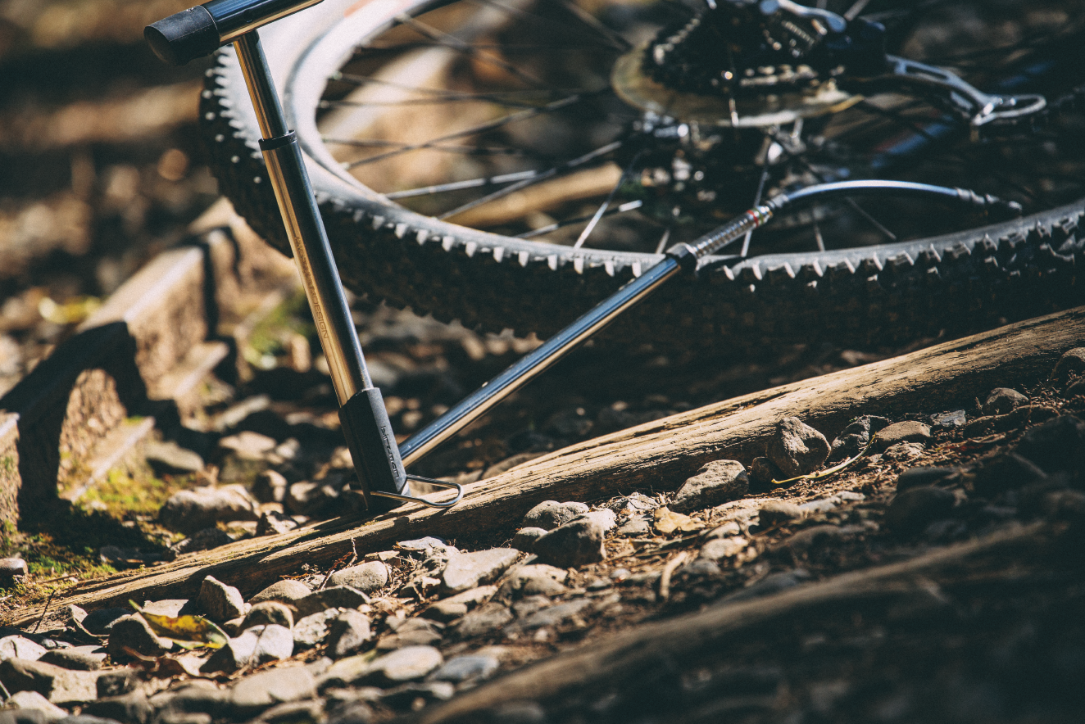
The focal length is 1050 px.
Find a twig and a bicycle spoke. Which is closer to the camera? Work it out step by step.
Twig: pixel (830, 469), depth ≈ 58.9 cm
Bicycle spoke: pixel (481, 127), depth ≈ 84.9 cm
Comparison: 58.9 < 84.9
Answer: twig
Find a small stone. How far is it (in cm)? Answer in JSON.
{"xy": [206, 507], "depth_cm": 69.8}
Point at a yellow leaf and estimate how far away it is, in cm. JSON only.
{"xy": [184, 630], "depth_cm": 57.0}
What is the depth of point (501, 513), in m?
0.609
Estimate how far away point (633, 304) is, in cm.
64.9
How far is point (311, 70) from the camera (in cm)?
83.6
